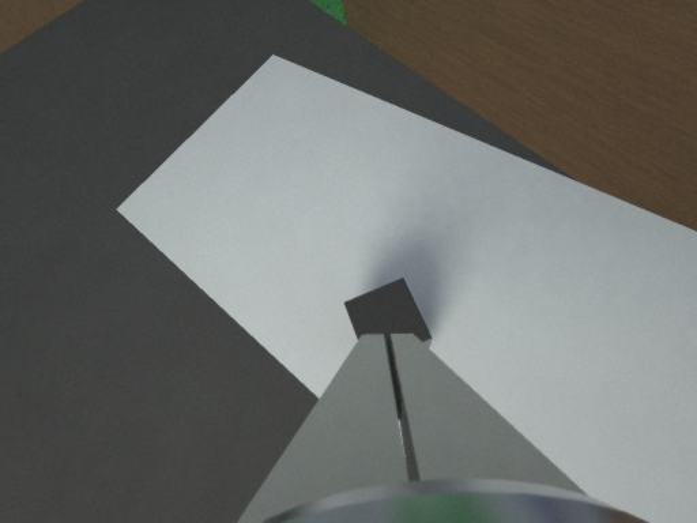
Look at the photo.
Need the closer of the cube seen at (387, 312) and point (181, 195) to the camera. The cube seen at (387, 312).
Would point (565, 312) be more than 100 mm from the camera in this shot? Yes.
What's the distance to point (17, 394) from the camera position? Roughly 239 mm.
